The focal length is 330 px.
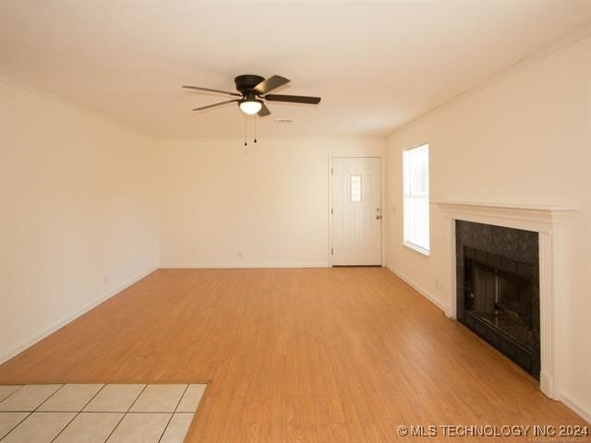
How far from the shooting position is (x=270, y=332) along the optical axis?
334cm

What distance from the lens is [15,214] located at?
2.97 metres

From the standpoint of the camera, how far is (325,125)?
16.5 feet

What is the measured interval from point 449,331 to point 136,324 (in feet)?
10.7

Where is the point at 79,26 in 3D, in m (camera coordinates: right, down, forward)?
(-1.35, -1.22, 2.08)

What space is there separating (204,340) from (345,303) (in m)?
1.84

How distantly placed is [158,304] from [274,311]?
154 centimetres

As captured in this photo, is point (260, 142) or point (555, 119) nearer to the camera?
point (555, 119)

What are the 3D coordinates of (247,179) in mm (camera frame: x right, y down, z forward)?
(-898, -778, 6176)

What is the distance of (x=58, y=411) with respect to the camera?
215 centimetres

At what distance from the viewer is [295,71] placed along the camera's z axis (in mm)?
2852

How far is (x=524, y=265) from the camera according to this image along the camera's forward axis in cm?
256

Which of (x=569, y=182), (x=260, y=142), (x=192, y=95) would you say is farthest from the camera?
(x=260, y=142)

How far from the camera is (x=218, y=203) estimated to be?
620 cm

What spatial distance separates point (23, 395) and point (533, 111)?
166 inches

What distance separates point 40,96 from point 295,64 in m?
2.57

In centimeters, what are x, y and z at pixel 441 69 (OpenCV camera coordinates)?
(124, -129, 283)

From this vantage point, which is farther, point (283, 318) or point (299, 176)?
point (299, 176)

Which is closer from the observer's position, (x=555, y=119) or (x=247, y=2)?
(x=247, y=2)

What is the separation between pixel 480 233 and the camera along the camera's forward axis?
314 cm

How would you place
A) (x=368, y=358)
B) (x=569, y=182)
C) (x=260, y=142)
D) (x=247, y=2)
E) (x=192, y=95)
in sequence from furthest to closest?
(x=260, y=142)
(x=192, y=95)
(x=368, y=358)
(x=569, y=182)
(x=247, y=2)

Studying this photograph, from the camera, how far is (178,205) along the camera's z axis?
6.21 m

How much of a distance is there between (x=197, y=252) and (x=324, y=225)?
2442 mm
